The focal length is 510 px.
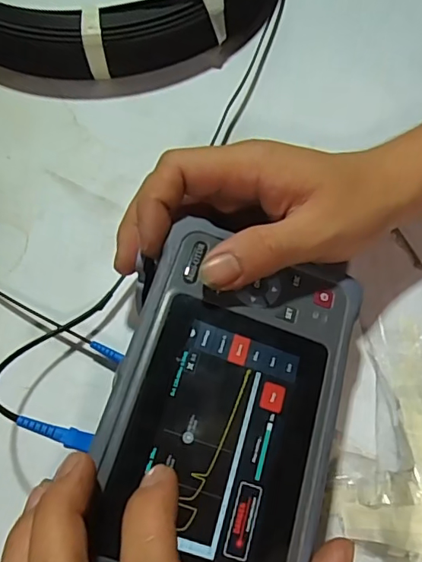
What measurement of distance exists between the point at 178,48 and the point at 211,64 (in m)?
0.03

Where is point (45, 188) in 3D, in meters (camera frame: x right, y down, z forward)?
(-0.114, -0.062, 0.354)

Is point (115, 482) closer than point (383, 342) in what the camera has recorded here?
Yes

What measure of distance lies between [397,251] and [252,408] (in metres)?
0.15

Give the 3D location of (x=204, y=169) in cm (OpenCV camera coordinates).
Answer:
(-0.3, -5.3, 25.0)

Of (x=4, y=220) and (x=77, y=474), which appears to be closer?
(x=77, y=474)

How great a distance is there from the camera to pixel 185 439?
0.21 m

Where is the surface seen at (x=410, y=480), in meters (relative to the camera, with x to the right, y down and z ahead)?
(0.093, 0.094, 0.233)

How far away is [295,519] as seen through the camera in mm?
210

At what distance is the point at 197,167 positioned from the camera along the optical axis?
24.9 cm

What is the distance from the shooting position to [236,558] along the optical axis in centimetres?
20.0

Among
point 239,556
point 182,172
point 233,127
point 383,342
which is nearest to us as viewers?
point 239,556

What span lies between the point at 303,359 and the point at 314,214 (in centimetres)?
7.0

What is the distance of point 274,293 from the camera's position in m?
0.25

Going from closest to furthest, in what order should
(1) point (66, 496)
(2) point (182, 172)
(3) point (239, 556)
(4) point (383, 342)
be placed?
(1) point (66, 496), (3) point (239, 556), (2) point (182, 172), (4) point (383, 342)

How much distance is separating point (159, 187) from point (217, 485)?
138mm

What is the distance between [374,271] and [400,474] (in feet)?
0.41

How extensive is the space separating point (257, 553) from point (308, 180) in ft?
0.56

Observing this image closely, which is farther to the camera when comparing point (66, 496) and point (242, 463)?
point (242, 463)

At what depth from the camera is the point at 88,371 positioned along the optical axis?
293mm

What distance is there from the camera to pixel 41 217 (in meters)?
0.34

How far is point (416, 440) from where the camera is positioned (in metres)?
0.25

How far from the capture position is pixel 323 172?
0.25m
